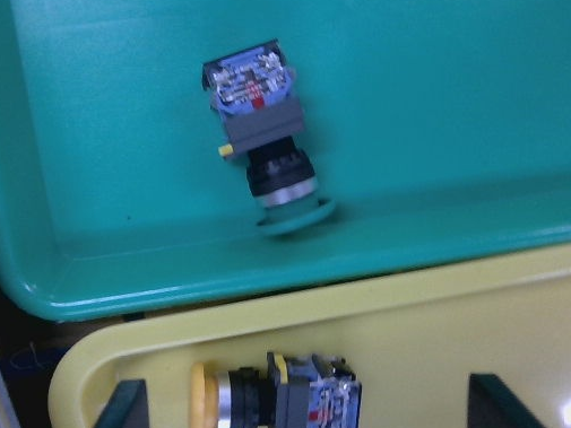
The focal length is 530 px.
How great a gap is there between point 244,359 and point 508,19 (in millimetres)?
206

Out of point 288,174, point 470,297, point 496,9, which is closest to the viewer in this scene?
point 288,174

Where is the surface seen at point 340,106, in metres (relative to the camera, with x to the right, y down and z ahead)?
(0.026, -0.050, 0.246)

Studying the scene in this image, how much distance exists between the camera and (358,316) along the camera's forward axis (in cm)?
26.6

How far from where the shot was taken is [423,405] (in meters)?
0.280

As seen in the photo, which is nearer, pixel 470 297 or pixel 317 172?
pixel 317 172

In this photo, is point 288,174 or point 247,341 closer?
point 288,174

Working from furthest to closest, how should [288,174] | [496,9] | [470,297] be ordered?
[470,297] → [496,9] → [288,174]

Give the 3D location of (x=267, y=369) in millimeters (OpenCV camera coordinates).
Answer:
(-9, 78, 265)

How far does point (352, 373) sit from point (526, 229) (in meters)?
0.104

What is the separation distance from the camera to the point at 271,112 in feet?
0.690

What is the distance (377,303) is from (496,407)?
10.6 centimetres

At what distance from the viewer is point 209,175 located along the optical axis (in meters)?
0.243

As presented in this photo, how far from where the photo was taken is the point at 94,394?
0.765ft

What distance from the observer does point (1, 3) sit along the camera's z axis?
8.35 inches

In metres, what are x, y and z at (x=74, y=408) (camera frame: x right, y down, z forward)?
(-0.091, 0.083, 0.224)

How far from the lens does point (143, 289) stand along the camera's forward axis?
8.80 inches

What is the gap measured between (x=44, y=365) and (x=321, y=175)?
0.160m

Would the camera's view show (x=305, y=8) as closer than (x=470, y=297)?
Yes

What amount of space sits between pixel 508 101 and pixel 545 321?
0.382ft

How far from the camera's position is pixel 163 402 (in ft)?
0.855

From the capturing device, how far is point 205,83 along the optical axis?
0.695ft

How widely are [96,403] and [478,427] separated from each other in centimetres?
16.8
